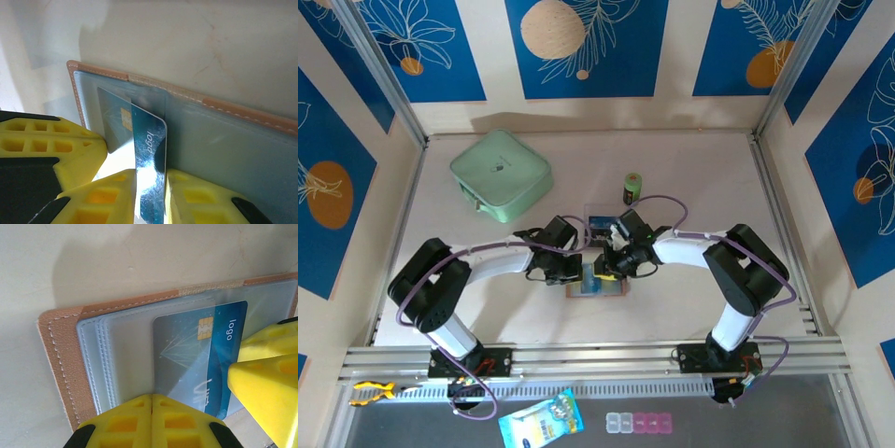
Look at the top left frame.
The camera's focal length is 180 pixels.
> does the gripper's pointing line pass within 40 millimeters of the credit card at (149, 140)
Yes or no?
yes
